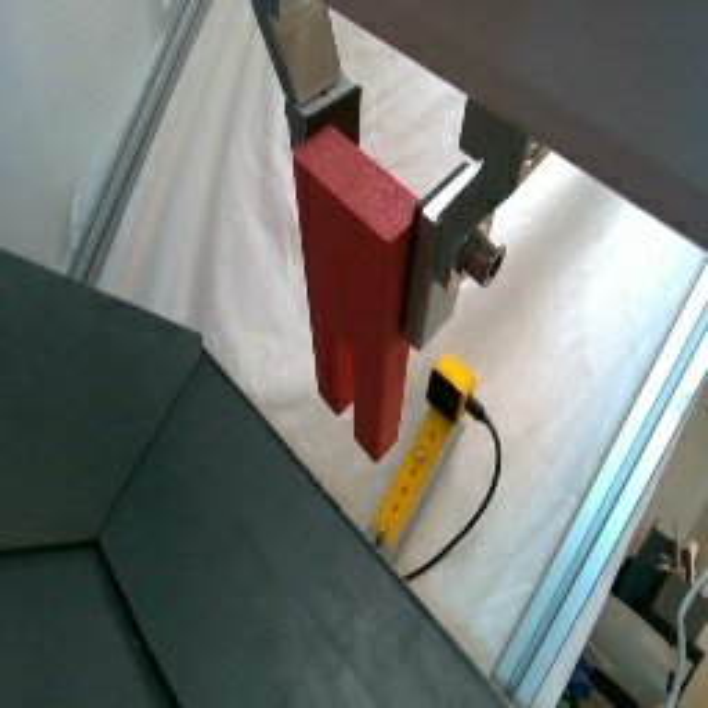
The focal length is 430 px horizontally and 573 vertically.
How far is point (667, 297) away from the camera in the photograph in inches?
18.48

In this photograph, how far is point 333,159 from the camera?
0.122 metres

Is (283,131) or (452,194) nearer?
(452,194)

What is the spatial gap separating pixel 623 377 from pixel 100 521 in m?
0.570

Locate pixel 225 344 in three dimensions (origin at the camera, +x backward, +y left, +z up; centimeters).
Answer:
(-68.4, 19.0, 1.5)

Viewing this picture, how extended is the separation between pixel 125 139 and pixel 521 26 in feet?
3.259

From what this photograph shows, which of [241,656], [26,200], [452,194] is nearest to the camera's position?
[452,194]

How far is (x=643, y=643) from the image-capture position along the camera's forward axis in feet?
6.432

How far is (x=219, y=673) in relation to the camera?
380mm

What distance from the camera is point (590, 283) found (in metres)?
0.505

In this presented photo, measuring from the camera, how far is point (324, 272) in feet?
0.456

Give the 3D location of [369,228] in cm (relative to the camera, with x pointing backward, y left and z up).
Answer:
(-11.1, -0.6, 2.5)

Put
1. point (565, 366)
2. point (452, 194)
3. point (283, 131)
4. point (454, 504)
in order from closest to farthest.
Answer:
1. point (452, 194)
2. point (565, 366)
3. point (454, 504)
4. point (283, 131)

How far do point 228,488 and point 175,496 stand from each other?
0.186 ft

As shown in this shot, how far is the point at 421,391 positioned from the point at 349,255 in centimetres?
44.2

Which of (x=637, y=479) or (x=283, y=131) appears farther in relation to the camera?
(x=283, y=131)

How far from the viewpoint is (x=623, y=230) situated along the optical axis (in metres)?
0.506

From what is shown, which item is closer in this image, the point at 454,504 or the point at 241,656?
the point at 241,656

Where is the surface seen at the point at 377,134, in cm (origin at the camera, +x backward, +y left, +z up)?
(-67.7, -5.0, 26.2)

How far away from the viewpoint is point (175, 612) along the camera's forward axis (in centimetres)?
40.7

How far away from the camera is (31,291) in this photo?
0.419 m

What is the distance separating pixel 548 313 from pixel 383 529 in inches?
10.85

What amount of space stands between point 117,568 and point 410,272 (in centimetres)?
43.2
